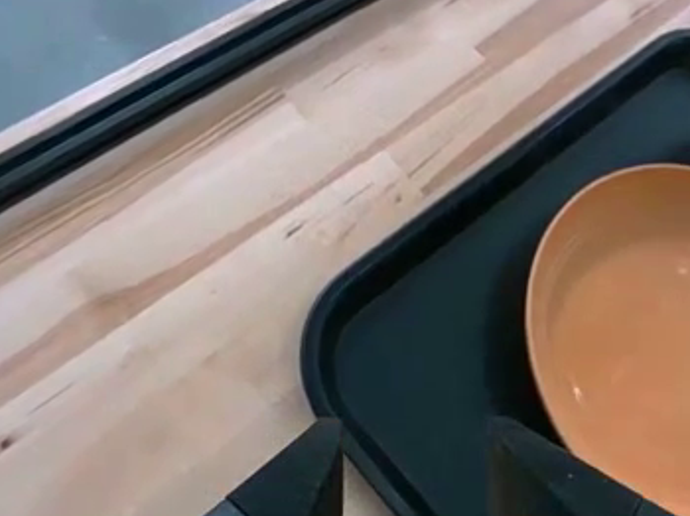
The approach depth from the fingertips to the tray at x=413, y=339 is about 27.1 cm.
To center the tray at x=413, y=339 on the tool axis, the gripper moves 1.9 cm to the right and 7.8 cm down.
